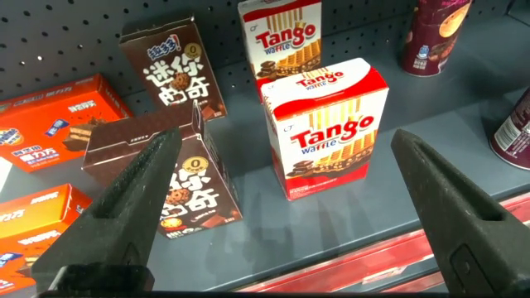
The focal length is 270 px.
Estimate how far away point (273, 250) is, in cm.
29.0
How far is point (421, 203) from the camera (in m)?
0.100
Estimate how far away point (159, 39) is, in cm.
31.4
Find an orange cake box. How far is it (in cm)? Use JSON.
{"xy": [50, 118], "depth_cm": 36.1}
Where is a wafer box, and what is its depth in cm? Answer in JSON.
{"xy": [325, 103], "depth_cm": 21.6}
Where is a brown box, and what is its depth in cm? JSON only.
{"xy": [161, 42], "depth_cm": 31.7}
